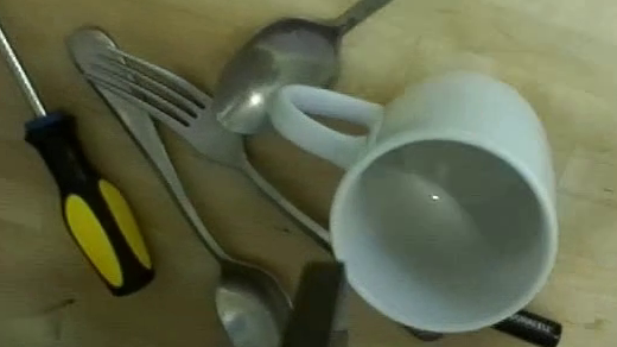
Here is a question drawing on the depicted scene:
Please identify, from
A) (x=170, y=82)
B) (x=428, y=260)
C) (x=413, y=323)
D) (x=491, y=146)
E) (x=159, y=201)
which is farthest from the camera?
(x=159, y=201)

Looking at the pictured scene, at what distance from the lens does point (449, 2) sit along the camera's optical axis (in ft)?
1.228

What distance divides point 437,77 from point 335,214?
0.286 ft

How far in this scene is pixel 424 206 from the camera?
14.41 inches

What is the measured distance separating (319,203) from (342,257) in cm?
11.3

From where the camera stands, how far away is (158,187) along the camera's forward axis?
44.7 centimetres

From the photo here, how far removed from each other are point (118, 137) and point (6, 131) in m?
0.058

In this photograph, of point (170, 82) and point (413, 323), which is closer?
point (413, 323)

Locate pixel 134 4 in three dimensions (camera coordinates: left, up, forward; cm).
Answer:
(7.7, 7.6, 41.0)

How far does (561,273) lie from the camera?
0.415 m

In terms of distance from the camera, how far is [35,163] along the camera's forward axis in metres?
0.458

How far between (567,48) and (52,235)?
0.281m

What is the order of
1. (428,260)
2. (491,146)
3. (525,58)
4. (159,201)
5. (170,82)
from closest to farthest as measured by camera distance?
(491,146)
(428,260)
(525,58)
(170,82)
(159,201)

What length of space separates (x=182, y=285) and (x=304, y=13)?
16.4 cm

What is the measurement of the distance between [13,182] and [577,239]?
0.937 feet

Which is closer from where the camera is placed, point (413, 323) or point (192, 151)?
point (413, 323)

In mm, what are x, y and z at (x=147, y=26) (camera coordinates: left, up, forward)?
(72, 67, 413)

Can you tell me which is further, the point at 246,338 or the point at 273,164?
the point at 246,338

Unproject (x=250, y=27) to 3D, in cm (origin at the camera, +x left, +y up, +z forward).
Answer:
(2.5, 6.5, 40.1)

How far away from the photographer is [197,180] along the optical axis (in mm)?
441

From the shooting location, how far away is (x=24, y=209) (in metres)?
0.472

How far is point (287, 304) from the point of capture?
45.2 cm

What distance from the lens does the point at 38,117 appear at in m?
0.437
